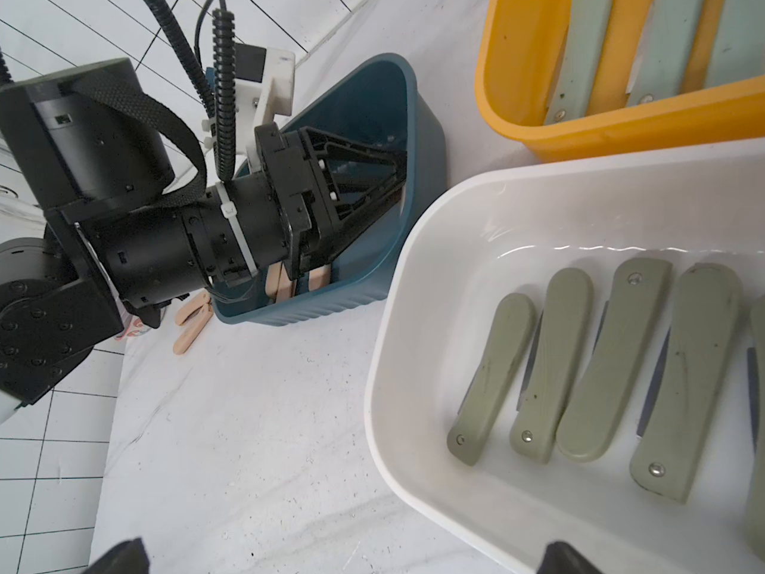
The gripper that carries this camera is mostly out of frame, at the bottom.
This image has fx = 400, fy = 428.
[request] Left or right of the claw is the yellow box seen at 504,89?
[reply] Confirmed: right.
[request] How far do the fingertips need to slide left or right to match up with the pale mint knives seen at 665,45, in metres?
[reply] 0.167 m right, roughly.
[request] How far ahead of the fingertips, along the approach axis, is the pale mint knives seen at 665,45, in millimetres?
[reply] 187 mm.
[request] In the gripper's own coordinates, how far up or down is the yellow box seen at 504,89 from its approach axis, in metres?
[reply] Move 0.103 m up.
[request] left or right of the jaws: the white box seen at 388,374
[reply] Right, I think.
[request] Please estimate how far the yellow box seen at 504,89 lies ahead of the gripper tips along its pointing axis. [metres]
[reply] About 0.203 m, forward only.
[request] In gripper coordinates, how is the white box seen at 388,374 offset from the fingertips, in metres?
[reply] It's 0.026 m right, 0.038 m down and 0.141 m forward in the gripper's frame.
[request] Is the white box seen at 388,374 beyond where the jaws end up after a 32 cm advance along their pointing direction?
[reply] no
